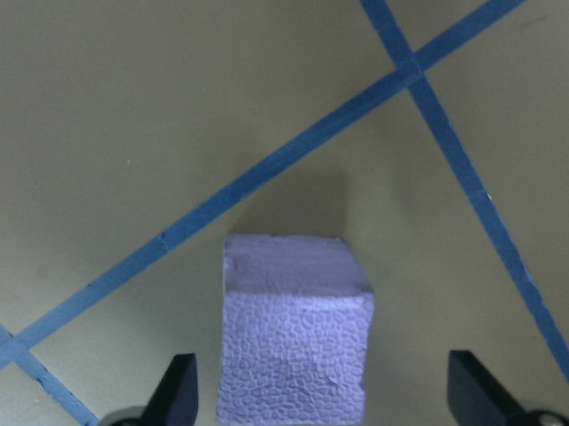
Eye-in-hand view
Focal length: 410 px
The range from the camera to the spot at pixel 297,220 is 20.4cm.
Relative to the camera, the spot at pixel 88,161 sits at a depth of 18.8cm.
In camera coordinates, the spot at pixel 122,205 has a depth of 19.5cm.
